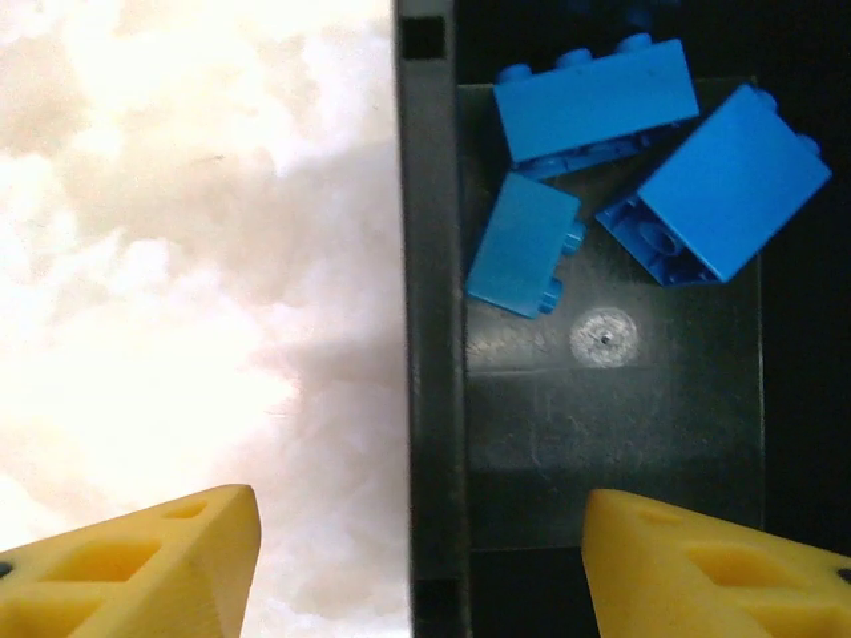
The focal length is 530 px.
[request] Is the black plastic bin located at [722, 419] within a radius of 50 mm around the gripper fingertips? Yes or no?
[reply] No
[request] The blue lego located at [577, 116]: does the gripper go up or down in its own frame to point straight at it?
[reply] up
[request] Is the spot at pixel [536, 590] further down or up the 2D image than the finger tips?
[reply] Down
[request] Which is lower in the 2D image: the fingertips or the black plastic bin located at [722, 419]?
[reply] The fingertips
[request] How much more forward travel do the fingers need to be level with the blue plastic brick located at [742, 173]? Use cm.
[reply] 6.1
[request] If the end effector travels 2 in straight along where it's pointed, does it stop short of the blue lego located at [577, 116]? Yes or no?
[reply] Yes
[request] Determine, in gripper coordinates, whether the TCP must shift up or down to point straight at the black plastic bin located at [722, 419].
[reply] down
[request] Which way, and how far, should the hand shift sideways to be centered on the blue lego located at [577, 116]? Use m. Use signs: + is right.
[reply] +0.038
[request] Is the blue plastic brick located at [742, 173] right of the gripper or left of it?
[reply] right
